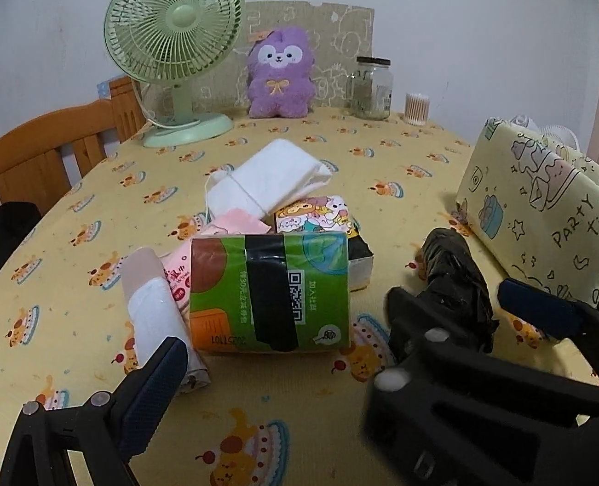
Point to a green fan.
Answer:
(174, 23)

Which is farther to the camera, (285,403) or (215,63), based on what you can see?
(215,63)

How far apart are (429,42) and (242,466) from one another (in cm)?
83.6

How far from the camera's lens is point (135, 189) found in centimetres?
28.6

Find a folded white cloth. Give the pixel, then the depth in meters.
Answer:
(266, 179), 0.201 meters

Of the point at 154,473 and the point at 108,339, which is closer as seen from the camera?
the point at 154,473

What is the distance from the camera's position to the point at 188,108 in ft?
1.46

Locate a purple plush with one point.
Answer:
[278,73]

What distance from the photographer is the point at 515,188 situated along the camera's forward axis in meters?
0.15

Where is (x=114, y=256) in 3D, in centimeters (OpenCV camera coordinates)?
(-14.7, 0.8, 19.1)

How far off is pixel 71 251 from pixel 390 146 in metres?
0.43

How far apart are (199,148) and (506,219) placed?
39.7 cm

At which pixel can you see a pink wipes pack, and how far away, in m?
(179, 271), 0.159 m

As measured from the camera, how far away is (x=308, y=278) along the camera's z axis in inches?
4.73

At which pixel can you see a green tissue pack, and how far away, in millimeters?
[271, 294], 119 millimeters

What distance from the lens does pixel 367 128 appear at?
48.4 cm

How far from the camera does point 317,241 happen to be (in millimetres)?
125

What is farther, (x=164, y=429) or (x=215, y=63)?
(x=215, y=63)

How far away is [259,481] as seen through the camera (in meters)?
0.08

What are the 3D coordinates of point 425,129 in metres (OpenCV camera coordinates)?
(0.268, -0.246, 0.529)

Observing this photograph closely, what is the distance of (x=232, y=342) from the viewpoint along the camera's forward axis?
117 mm

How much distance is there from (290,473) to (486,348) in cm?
10.3

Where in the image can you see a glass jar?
(370, 87)
